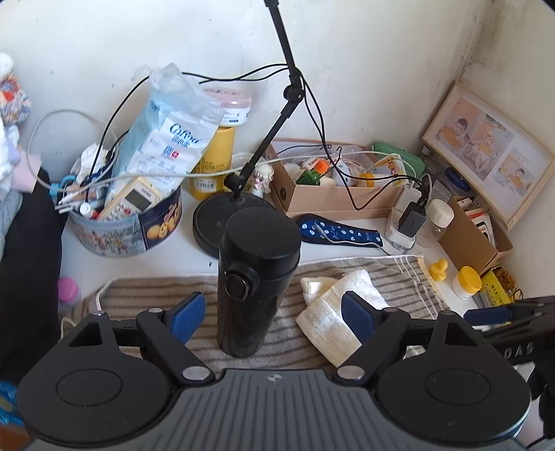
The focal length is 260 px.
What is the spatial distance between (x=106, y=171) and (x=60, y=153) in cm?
23.7

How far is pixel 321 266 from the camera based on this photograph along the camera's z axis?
1.502 ft

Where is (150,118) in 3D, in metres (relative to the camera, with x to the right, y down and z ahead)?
(-0.181, -0.155, 0.324)

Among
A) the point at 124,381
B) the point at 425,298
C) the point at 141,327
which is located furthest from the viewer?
the point at 425,298

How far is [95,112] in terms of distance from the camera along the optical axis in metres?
0.400

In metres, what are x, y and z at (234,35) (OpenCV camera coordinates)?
(-0.078, -0.354, 0.393)

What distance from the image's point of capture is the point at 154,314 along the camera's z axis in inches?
3.52

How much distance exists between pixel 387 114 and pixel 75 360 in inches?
29.28

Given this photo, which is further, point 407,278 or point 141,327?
point 407,278

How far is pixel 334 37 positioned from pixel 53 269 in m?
0.659

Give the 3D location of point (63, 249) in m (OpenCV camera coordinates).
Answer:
(-0.386, 0.041, 0.358)

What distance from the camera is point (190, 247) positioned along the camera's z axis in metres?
0.432

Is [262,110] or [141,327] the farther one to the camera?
[262,110]

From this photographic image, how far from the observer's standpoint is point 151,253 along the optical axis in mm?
405

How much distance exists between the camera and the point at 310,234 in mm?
503

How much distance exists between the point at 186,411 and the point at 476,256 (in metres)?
0.650

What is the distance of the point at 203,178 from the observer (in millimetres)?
485

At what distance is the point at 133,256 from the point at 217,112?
26.8cm

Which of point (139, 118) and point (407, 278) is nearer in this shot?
point (139, 118)

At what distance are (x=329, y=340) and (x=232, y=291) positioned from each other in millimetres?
208

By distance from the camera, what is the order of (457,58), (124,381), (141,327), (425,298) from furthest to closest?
(457,58), (425,298), (141,327), (124,381)

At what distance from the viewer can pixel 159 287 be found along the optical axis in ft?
1.181

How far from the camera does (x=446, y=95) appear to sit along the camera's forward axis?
0.598 meters
